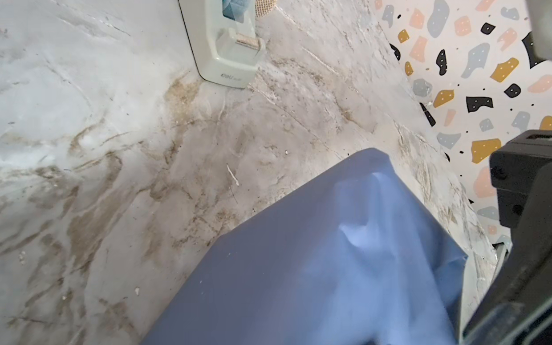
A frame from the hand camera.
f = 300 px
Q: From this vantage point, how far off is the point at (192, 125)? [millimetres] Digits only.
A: 240
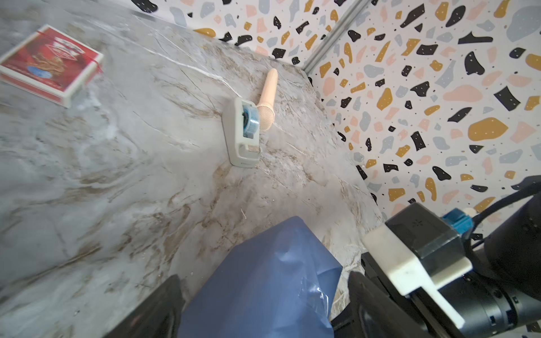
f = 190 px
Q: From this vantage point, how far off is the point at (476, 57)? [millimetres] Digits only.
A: 475
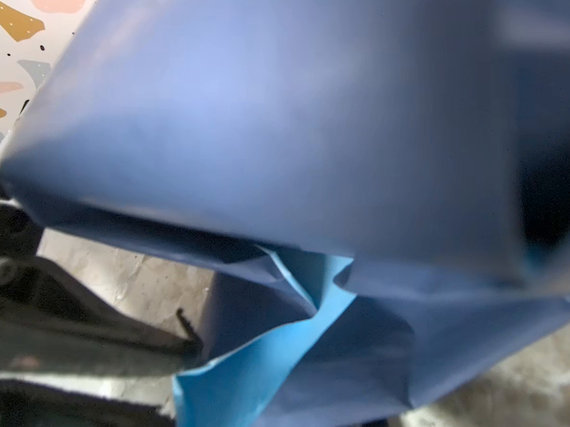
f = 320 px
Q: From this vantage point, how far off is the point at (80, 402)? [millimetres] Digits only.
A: 109
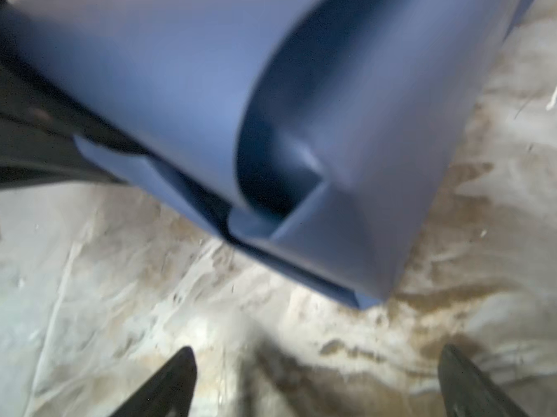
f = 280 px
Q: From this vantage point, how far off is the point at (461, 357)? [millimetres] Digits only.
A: 79
